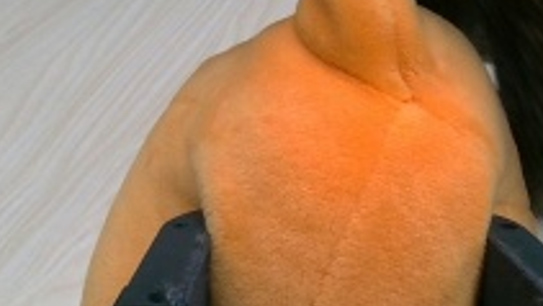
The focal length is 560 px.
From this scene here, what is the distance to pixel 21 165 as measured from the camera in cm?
30.6

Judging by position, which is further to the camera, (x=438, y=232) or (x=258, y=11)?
(x=258, y=11)

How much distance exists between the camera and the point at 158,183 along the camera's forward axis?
0.364ft

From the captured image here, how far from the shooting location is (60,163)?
1.002 feet

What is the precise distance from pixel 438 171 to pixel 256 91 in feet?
0.107

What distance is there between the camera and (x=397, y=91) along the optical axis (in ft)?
0.298

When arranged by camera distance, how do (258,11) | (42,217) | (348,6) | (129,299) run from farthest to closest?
(258,11)
(42,217)
(348,6)
(129,299)

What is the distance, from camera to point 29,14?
0.456 meters

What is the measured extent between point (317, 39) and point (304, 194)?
2.7 centimetres

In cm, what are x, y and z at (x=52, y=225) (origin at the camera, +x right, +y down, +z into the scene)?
(-10.5, 3.5, 26.9)

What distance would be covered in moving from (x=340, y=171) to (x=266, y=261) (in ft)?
0.059

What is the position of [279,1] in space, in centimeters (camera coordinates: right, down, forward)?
(0.7, -11.8, 45.3)

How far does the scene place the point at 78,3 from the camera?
0.467m

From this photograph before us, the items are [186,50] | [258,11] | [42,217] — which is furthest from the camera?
[258,11]

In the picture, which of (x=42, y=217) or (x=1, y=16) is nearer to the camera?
(x=42, y=217)

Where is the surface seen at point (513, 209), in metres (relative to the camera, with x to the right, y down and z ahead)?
(0.045, 0.011, 0.102)

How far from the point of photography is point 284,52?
0.323 feet

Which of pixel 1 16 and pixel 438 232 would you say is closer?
pixel 438 232

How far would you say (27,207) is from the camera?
0.918 feet

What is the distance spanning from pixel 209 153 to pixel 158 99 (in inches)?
10.43

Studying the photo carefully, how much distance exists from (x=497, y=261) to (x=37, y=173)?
0.882ft

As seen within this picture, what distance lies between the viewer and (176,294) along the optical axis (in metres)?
0.071
